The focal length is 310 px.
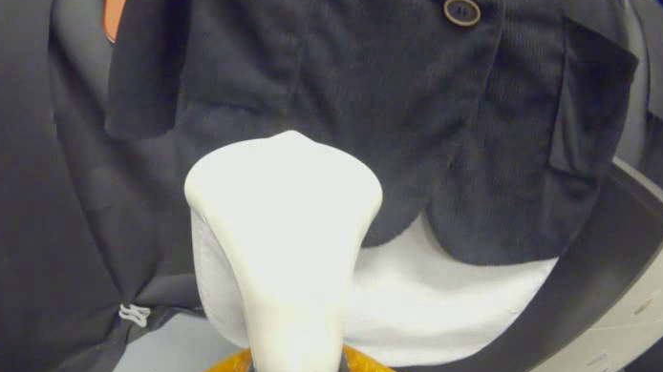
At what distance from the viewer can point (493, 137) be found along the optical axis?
18.7cm

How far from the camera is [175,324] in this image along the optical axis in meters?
0.921

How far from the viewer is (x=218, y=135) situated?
0.181 m

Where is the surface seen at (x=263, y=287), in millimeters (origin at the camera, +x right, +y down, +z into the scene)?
(-27, 46, 116)

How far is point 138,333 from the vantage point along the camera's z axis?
88.2 centimetres

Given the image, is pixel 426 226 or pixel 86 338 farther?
pixel 86 338

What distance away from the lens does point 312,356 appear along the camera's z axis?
0.103 meters

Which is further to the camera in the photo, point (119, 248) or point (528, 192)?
point (119, 248)

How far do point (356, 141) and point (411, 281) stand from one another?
0.424 feet

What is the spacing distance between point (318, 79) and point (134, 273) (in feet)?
3.674

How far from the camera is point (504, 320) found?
0.242 m

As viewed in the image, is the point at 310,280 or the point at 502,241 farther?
the point at 502,241

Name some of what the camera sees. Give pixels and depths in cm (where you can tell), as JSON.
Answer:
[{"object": "patch pocket", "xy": [590, 99]}, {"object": "jacket", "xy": [352, 51], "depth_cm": 16.8}, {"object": "white form", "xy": [438, 309], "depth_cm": 23.2}, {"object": "pale floor", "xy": [170, 357], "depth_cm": 79.6}, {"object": "grey cabinet", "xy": [638, 319]}]

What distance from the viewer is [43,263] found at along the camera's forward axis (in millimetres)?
590

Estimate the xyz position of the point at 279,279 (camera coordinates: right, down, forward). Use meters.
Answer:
(-0.020, 0.042, 0.117)

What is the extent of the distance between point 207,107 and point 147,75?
54 millimetres

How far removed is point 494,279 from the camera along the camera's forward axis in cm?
23.3

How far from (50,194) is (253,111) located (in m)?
0.815
